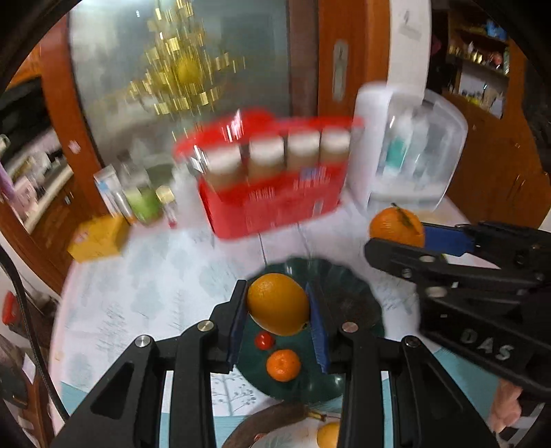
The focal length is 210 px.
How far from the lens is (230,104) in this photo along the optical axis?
42.3 cm

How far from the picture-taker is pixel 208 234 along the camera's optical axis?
44.5cm

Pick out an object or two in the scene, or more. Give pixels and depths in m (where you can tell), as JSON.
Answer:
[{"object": "dark green plate", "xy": [360, 298], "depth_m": 0.270}, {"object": "yellow box", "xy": [98, 237], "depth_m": 0.390}, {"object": "smooth yellow-orange fruit", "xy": [279, 296], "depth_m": 0.101}, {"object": "clear lid", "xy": [413, 162]}, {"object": "brown banana", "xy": [264, 424]}, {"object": "small mandarin", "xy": [282, 364], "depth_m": 0.234}]

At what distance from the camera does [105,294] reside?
1.111 feet

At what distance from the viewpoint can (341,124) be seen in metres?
0.323

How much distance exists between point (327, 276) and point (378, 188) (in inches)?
8.24

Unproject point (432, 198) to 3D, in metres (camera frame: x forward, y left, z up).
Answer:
(0.406, -0.385, 0.085)

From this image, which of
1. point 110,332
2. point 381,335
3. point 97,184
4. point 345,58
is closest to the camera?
point 381,335

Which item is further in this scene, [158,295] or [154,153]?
[154,153]

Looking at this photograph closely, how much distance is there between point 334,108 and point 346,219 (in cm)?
28.3

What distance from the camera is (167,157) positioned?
1.207ft

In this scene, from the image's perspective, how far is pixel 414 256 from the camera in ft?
0.279

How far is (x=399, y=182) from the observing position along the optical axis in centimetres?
36.9

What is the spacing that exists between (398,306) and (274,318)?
0.316 meters

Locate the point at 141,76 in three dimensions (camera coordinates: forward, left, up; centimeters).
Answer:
(30.8, 30.3, 35.8)

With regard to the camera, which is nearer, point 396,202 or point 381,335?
point 381,335

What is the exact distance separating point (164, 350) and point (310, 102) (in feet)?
1.815

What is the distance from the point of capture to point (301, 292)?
0.350ft
